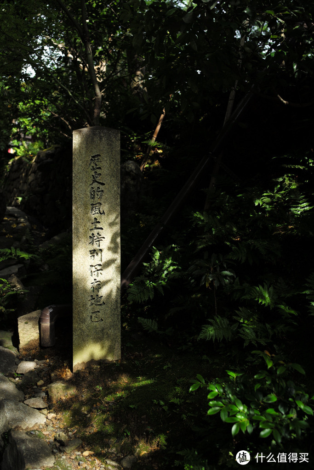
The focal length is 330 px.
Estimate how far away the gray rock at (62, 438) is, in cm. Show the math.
Opposite edges: (55, 434), (67, 443)
Real span ≈ 15.3 cm
Span in the image = sqrt((67 - 55)^2 + (443 - 434)^2) = 15 px
Depth = focal length * real span / span in the image = 330 * 15.3 / 15 = 336.6 cm
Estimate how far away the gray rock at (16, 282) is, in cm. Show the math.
Opposite edges: (10, 275), (23, 290)
Real span ≈ 34.8 cm
Span in the image = sqrt((23 - 10)^2 + (290 - 275)^2) = 20 px
Depth = focal length * real span / span in the image = 330 * 34.8 / 20 = 574.2 cm
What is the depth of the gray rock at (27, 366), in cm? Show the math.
Opposite edges: (17, 367), (36, 368)
Real span ≈ 25.2 cm
Span in the image = sqrt((36 - 17)^2 + (368 - 367)^2) = 19 px
Depth = focal length * real span / span in the image = 330 * 25.2 / 19 = 437.7 cm
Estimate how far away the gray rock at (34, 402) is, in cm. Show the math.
Opposite edges: (23, 402), (45, 403)
Real span ≈ 24.9 cm
Span in the image = sqrt((45 - 23)^2 + (403 - 402)^2) = 22 px
Depth = focal length * real span / span in the image = 330 * 24.9 / 22 = 373.5 cm
